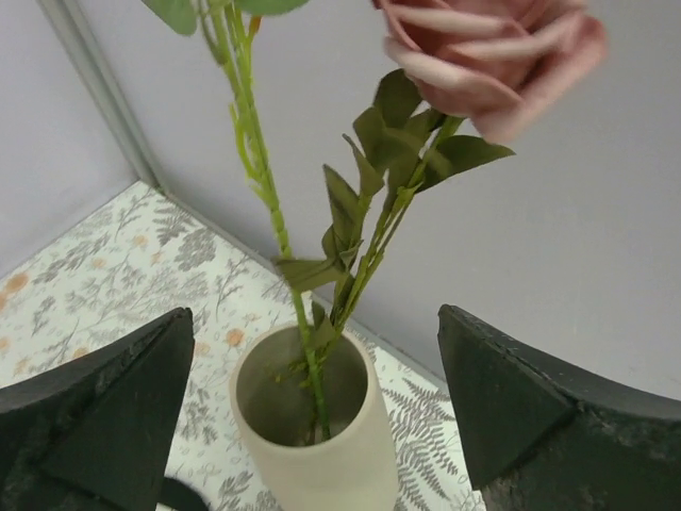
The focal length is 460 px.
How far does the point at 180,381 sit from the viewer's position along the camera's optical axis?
0.439ft

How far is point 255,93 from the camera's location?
1.285ft

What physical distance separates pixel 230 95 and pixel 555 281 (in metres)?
0.308

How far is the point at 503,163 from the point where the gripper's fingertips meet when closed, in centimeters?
17.0

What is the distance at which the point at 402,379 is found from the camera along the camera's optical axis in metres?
0.442

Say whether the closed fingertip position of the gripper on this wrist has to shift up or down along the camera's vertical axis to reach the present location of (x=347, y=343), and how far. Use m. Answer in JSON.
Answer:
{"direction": "down", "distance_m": 0.025}

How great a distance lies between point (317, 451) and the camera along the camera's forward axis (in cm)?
19.7

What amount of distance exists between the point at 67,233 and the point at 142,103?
0.211 metres

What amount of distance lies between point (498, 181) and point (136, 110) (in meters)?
0.478

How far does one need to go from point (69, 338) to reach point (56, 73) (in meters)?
0.313

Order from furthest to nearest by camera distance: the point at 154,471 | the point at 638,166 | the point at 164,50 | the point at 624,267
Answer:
the point at 164,50
the point at 624,267
the point at 638,166
the point at 154,471

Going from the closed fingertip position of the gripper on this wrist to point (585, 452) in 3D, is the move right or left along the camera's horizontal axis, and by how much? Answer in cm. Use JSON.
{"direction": "right", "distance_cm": 4.5}

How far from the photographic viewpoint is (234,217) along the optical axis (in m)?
0.578

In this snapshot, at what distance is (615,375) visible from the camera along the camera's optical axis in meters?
0.319

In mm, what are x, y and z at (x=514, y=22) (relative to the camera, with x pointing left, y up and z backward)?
(-40, 54, -109)

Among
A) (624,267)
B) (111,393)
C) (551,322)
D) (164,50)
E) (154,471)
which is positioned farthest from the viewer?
(164,50)

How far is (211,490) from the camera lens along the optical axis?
39.2 centimetres

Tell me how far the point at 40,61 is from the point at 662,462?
64.5 cm

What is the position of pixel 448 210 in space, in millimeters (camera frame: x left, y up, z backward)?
(-74, 31, -323)

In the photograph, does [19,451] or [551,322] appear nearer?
[19,451]

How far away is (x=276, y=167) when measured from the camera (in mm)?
447

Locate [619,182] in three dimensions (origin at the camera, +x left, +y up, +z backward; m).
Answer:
(-0.135, 0.035, -0.230)

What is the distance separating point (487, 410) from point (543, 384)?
0.088 ft

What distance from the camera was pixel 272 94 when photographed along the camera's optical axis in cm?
37.7

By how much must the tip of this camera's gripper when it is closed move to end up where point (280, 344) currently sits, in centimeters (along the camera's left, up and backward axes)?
(2.5, -2.9, -10.3)

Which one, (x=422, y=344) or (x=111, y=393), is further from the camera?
(x=422, y=344)
